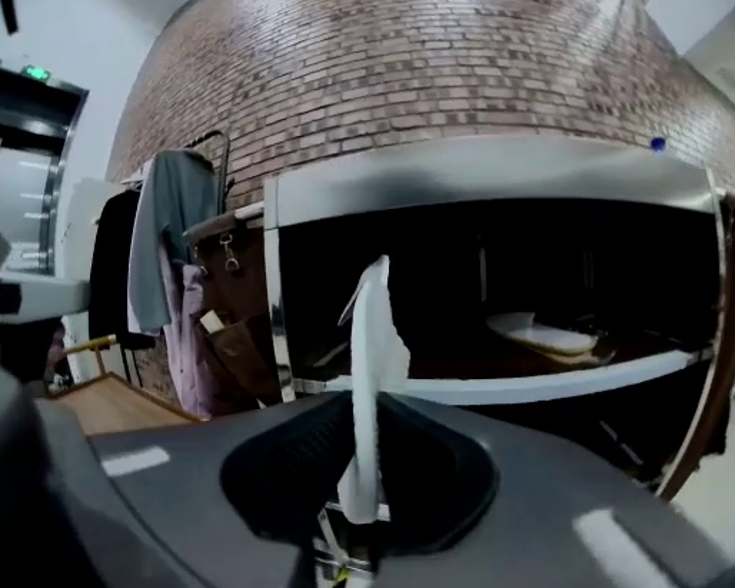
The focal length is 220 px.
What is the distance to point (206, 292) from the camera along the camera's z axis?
388 mm

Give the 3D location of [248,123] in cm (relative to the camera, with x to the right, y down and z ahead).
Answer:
(-57.9, -81.2, 78.8)

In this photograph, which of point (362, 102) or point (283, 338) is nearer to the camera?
point (283, 338)

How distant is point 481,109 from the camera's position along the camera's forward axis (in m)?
0.579

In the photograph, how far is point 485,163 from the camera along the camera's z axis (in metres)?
0.191

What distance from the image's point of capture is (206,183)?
0.633 metres

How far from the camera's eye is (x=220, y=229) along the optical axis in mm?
319

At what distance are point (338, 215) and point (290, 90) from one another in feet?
3.305

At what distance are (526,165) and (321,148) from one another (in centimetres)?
77.9

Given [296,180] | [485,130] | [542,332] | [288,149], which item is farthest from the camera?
[288,149]

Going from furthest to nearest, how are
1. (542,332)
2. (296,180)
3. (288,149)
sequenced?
(288,149) > (542,332) > (296,180)

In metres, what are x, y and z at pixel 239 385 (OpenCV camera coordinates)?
(-0.243, 0.177, 0.364)

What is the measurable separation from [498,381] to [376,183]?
0.992ft

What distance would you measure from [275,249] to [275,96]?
3.364 feet

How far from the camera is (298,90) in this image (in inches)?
28.21

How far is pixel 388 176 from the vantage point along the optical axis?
224 millimetres

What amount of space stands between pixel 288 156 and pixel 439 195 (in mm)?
819

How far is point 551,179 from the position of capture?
0.565 ft

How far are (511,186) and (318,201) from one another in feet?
0.736

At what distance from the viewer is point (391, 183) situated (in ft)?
0.734

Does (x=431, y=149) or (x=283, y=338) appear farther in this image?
(x=283, y=338)

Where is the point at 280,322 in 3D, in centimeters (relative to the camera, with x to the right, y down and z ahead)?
(-12.1, 4.1, 29.1)

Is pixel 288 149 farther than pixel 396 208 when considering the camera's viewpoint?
Yes
